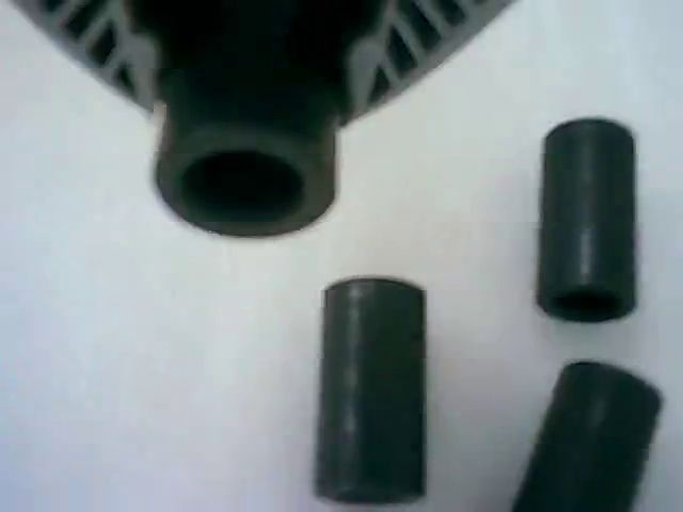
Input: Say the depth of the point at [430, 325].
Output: That's 8.8 inches.
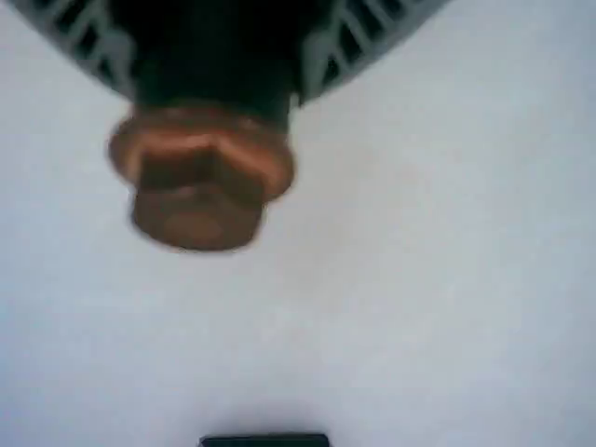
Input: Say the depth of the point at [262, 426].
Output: That's 7.4 inches.
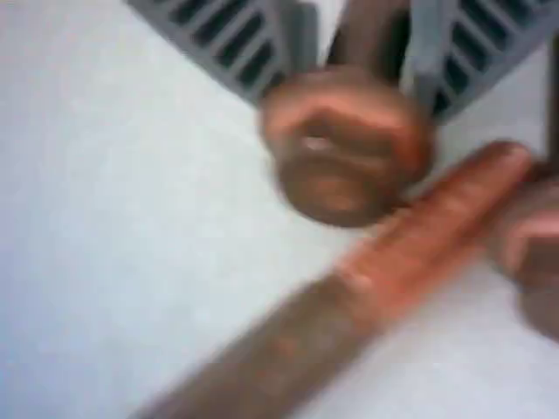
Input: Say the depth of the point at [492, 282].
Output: That's 6.5 inches.
